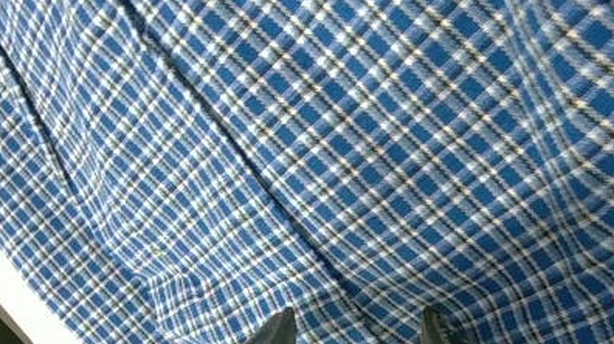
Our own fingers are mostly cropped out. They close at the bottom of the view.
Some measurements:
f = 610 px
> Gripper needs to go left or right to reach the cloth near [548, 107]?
Aligning the TCP with the cloth requires a shift to the right.
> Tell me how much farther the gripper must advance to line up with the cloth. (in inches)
The axial distance from the jaws to the cloth is 0.3 in.
